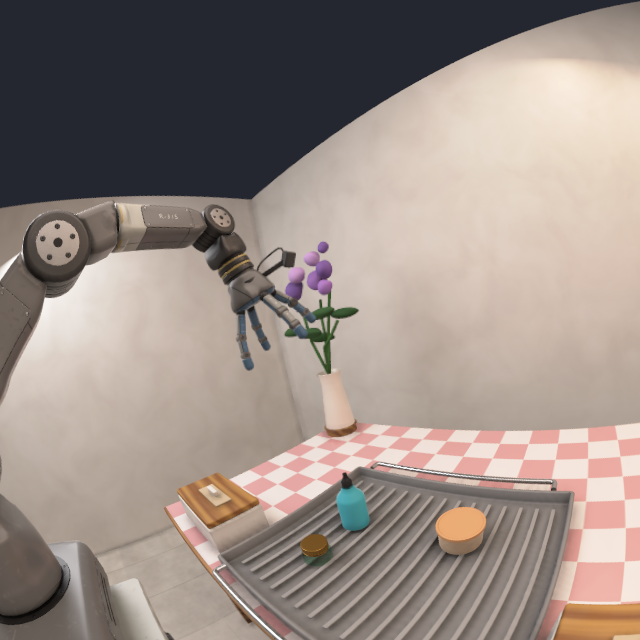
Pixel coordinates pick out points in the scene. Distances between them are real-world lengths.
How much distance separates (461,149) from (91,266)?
2.47 metres

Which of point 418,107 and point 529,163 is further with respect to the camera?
point 418,107

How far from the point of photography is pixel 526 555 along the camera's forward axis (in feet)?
1.27

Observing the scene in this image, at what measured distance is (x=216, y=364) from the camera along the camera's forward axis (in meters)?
2.29

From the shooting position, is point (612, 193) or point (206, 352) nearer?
point (612, 193)

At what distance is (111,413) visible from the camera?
166.2 centimetres

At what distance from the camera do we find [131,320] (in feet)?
6.13

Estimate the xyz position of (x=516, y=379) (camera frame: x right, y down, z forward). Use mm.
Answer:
(1030, 312, 1326)

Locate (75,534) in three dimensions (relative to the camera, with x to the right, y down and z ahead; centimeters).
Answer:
(-172.3, 151.2, 122.6)

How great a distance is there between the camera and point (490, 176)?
1.24m

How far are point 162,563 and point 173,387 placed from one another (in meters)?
1.29

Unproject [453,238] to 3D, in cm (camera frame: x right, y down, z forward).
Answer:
(71.7, -43.8, 147.0)

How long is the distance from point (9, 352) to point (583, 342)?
1.79 m

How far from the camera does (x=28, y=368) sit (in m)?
1.29

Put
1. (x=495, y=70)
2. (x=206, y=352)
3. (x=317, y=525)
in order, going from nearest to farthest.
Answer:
(x=317, y=525)
(x=495, y=70)
(x=206, y=352)

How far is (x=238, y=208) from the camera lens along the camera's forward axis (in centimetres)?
262.1

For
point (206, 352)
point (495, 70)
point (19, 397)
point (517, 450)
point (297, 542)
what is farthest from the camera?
point (206, 352)

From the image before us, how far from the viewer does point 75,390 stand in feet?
4.96

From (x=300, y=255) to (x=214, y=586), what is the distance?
7.796 ft

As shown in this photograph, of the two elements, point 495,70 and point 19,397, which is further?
point 19,397

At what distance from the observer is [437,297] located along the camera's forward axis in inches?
63.11

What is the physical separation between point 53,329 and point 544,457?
2633 millimetres

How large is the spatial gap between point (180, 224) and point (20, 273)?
0.795ft
